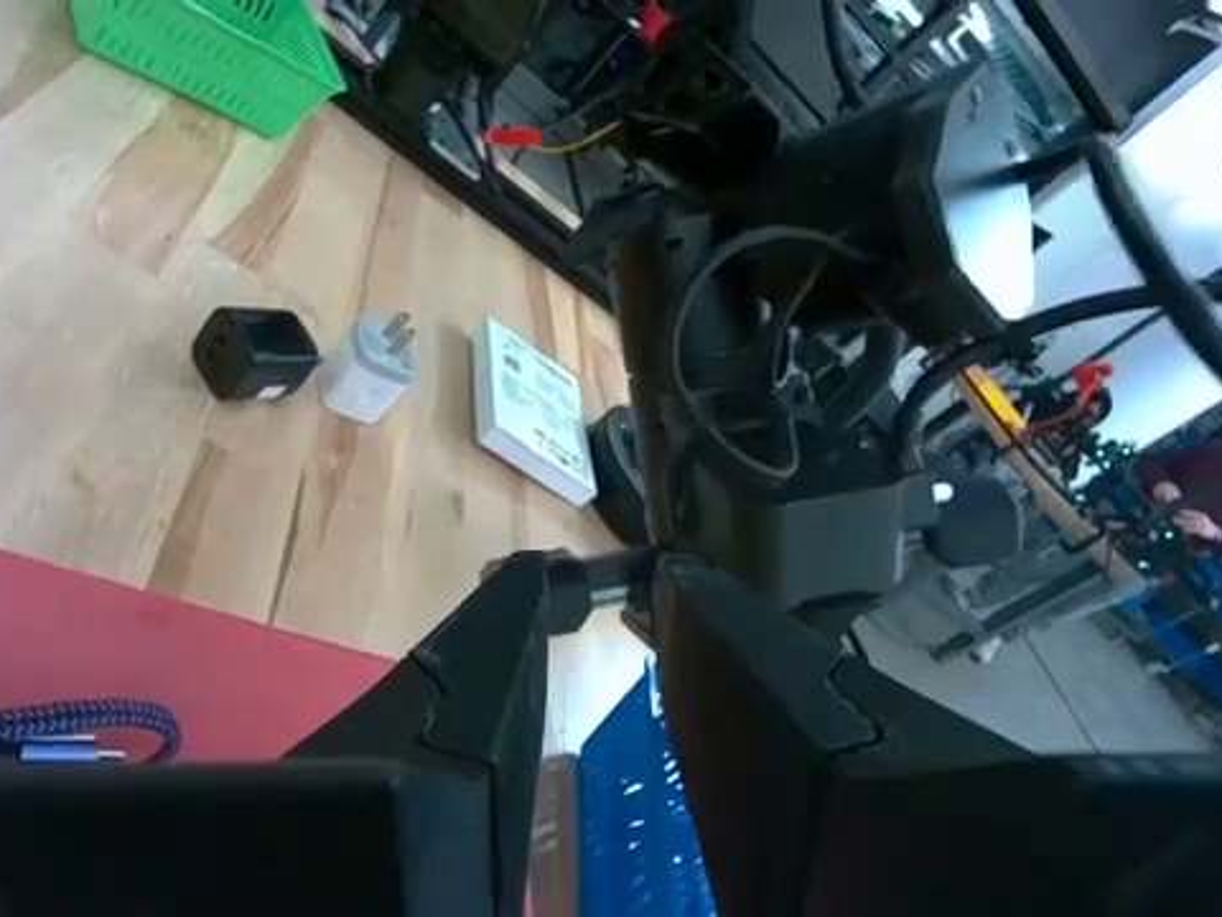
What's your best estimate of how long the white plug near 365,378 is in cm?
5.5 centimetres
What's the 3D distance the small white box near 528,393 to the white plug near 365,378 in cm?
14.3 centimetres
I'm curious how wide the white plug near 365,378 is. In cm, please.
3.5 centimetres
